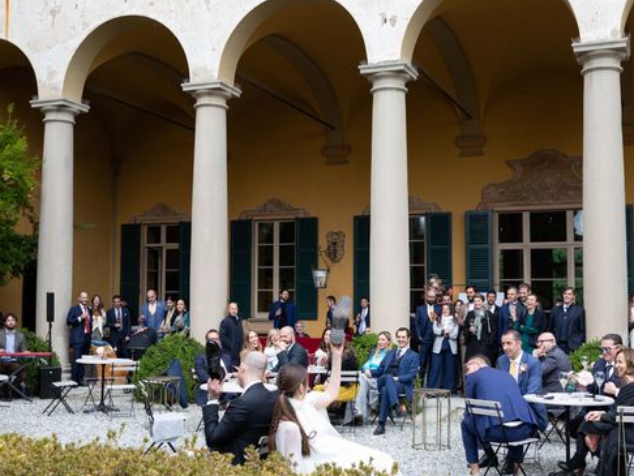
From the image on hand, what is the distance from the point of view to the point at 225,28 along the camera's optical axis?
14230 millimetres

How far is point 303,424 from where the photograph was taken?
5.28m

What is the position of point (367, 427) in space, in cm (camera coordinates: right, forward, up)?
(63, 1108, -237)

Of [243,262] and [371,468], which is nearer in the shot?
[371,468]

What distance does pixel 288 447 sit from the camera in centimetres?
505

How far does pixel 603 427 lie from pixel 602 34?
647 cm

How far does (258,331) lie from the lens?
768 inches

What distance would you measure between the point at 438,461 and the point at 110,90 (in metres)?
13.7

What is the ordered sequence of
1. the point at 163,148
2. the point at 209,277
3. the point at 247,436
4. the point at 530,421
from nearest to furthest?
the point at 247,436 → the point at 530,421 → the point at 209,277 → the point at 163,148

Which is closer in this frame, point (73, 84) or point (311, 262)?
point (73, 84)

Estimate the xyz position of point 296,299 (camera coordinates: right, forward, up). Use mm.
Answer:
(-437, 19087, -1324)

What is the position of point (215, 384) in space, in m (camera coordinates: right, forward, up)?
(-0.63, 5.53, -0.91)

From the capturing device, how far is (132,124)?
21438 mm

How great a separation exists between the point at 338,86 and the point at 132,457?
14963 mm

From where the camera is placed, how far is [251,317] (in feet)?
64.3

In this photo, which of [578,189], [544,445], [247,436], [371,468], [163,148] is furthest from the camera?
[163,148]

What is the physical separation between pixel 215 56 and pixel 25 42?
12.6 ft

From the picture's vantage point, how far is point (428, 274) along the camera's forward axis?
18.0 metres

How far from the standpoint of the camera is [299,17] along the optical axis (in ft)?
51.8

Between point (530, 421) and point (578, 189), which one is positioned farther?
point (578, 189)

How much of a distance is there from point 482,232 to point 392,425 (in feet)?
23.9

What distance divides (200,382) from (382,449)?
3.29m

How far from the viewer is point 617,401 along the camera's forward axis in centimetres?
735
